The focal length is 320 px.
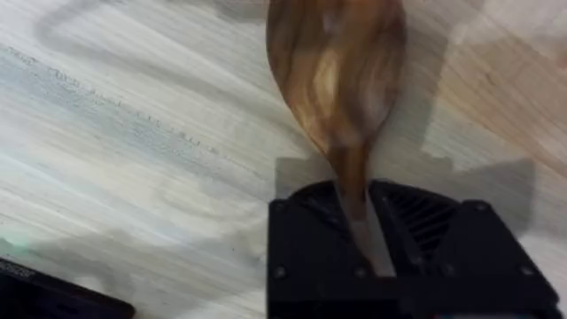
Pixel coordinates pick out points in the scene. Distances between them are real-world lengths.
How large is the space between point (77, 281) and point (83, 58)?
0.166 m

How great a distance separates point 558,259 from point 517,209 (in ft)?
0.201

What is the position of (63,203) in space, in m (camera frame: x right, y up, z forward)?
(-0.143, -0.027, 0.212)

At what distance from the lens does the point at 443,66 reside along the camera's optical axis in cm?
17.8

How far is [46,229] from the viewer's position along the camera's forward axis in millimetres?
221

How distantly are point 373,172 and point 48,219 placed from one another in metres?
0.219

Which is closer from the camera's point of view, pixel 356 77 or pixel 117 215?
pixel 356 77

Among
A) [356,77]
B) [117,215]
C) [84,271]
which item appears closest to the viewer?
[356,77]

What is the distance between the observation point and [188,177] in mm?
205

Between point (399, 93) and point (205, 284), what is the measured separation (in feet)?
0.629

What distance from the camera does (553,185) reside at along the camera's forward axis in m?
0.211

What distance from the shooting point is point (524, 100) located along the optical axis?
0.614 ft

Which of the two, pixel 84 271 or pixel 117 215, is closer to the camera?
pixel 117 215

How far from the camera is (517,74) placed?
0.181 meters

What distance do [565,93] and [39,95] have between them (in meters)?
0.300

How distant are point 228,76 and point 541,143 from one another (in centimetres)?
19.4

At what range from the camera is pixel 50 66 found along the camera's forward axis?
0.576 feet

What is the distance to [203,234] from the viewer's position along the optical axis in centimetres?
22.4

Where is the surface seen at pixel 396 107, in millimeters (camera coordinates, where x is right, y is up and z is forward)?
(67, 32, 188)

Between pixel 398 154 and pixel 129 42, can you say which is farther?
pixel 398 154

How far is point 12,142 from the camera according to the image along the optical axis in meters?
0.194

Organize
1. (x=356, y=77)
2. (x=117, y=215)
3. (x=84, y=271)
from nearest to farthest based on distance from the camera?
(x=356, y=77) < (x=117, y=215) < (x=84, y=271)

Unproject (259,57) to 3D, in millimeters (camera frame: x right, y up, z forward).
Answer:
(-12, 57, 174)
